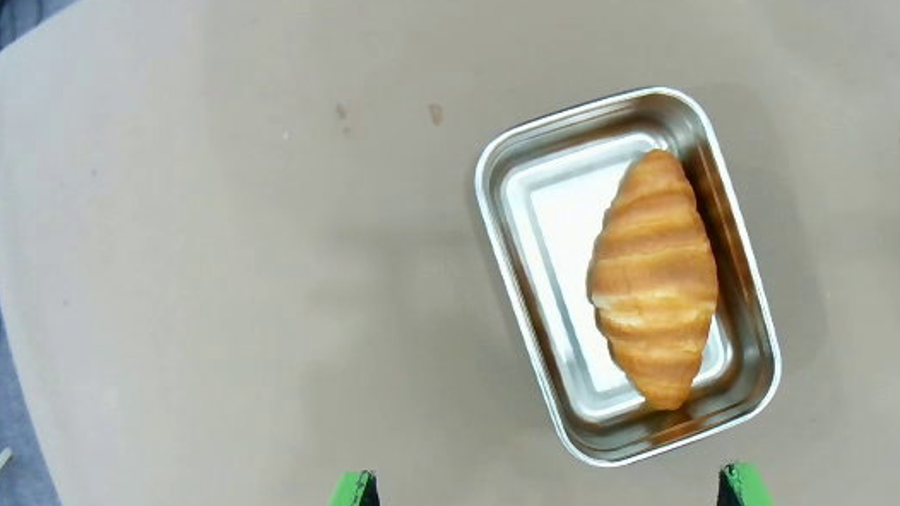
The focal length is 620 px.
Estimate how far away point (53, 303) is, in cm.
35.7
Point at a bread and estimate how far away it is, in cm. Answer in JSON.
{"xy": [652, 269], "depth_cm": 32.2}
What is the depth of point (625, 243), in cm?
32.9
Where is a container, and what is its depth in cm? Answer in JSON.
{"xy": [550, 175], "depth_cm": 35.6}
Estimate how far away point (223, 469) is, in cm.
37.2
